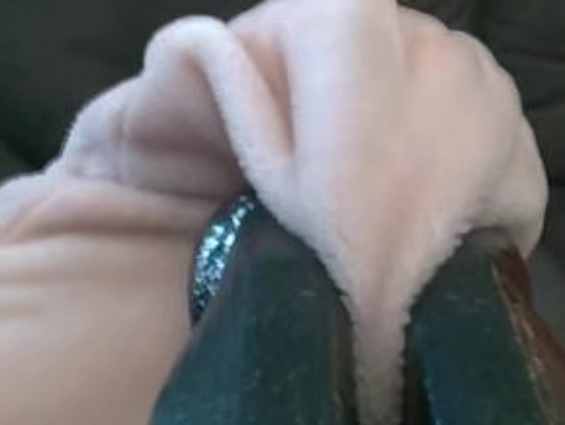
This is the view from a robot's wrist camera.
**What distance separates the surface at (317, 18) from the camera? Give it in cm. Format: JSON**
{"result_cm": 9.5}

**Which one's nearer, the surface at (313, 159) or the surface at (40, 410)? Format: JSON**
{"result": "surface at (313, 159)"}

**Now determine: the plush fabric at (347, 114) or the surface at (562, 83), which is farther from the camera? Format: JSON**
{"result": "surface at (562, 83)"}

